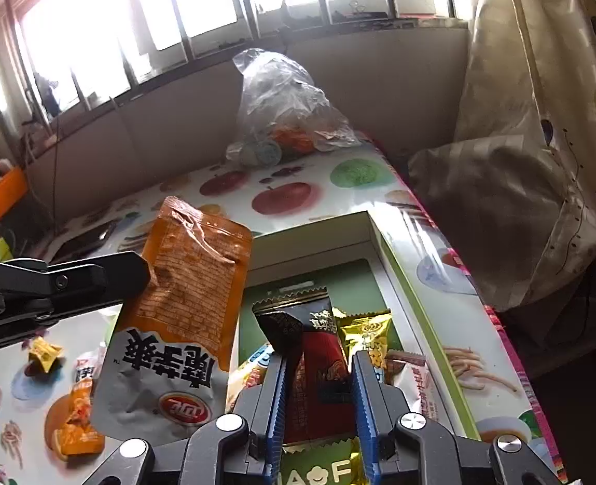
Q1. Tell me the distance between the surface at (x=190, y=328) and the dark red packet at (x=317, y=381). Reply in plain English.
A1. Straight line: 5.7 cm.

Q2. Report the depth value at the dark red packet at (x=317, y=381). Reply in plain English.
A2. That's 10.5 cm.

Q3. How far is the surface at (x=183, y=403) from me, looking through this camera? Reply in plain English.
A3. It's about 10.5 cm away.

